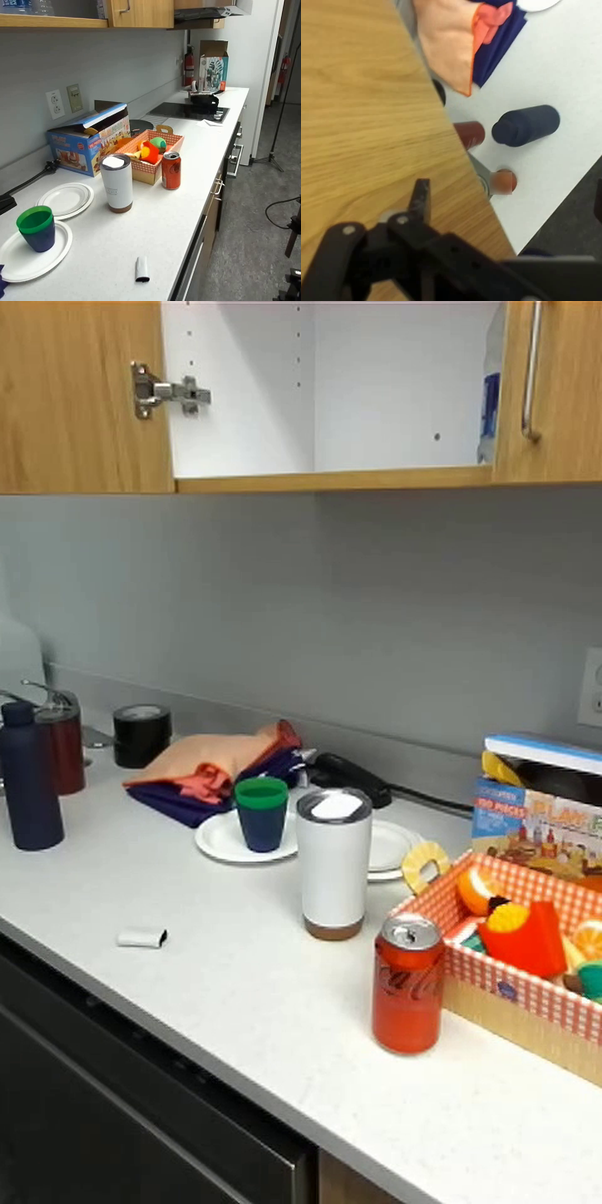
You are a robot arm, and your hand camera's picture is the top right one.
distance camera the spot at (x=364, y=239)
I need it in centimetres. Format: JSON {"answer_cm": 10.8}
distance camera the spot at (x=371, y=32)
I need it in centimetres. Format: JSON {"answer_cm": 27.1}
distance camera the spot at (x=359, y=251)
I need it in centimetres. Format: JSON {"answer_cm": 10.4}
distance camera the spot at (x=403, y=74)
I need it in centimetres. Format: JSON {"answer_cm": 27.3}
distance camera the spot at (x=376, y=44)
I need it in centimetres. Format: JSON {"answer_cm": 26.8}
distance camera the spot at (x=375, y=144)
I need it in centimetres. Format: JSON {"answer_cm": 22.4}
